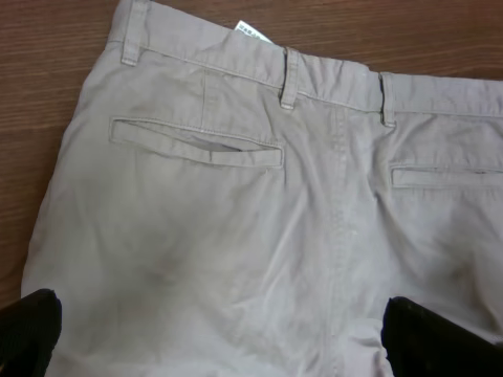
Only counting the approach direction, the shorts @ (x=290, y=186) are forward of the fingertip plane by 21 centimetres.
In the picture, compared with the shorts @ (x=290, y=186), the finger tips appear lower.
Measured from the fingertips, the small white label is 27 centimetres away.
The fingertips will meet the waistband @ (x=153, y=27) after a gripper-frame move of 6 centimetres left, 7 centimetres up and 24 centimetres forward.
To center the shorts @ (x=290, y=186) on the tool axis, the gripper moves 6 centimetres right and 6 centimetres down.
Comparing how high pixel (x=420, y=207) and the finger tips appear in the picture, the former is higher.
